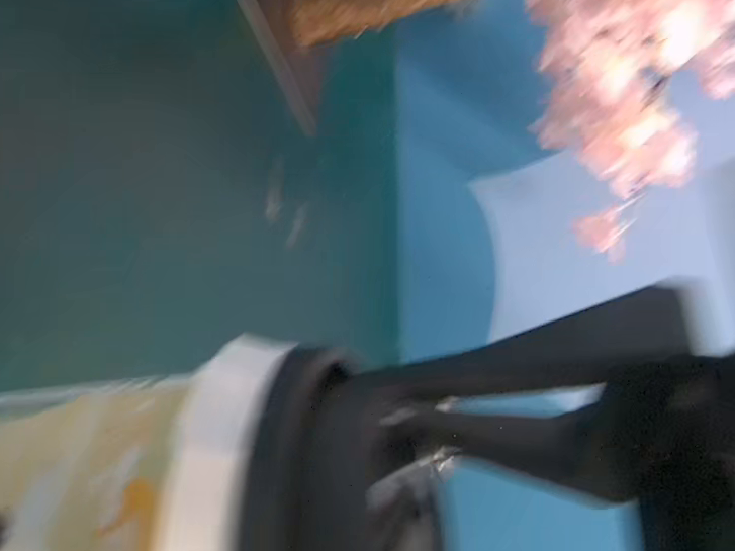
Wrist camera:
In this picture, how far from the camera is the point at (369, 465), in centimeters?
14.1 cm
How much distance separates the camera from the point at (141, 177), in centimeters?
34.4 cm
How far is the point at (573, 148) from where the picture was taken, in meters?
0.685 m
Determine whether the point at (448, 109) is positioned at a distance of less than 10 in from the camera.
no
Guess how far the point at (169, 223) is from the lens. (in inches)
14.5 in
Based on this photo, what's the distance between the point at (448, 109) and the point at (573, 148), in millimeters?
130 mm
